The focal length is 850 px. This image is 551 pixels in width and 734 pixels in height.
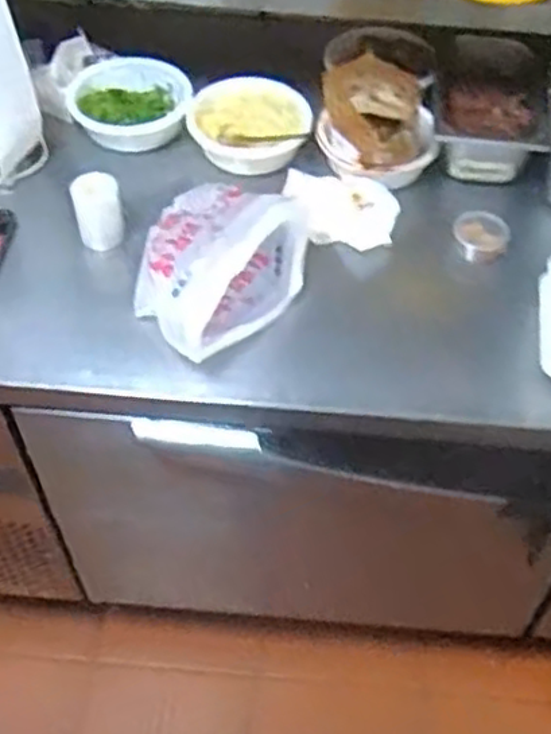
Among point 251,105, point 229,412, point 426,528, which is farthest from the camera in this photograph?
point 251,105

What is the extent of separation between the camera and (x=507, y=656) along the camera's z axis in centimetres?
152.3

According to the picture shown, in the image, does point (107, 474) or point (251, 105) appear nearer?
point (107, 474)

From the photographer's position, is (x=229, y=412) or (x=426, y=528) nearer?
(x=229, y=412)

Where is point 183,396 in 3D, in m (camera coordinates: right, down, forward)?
(-0.100, 0.032, 0.951)

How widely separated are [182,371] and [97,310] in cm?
15.0

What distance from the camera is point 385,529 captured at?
3.545 ft

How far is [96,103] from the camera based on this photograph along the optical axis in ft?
4.15

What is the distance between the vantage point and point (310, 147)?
116.4 centimetres

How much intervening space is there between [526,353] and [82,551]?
0.71 metres

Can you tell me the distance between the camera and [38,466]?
3.663 feet

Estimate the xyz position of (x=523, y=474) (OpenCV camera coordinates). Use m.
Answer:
(0.289, 0.125, 0.980)

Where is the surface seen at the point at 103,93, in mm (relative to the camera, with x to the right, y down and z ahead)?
(-255, -407, 1271)

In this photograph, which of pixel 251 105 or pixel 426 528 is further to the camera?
pixel 251 105

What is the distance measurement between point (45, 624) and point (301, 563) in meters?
0.65

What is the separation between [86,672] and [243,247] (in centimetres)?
97.1

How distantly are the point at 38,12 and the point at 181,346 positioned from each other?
895 mm

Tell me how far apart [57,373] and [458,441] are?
46.6cm

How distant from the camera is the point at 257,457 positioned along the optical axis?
1.01 meters

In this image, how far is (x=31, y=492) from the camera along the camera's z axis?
1.18 m

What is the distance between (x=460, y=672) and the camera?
149.3 cm

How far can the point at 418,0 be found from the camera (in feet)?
3.63

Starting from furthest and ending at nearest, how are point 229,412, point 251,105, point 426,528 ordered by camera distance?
1. point 251,105
2. point 426,528
3. point 229,412
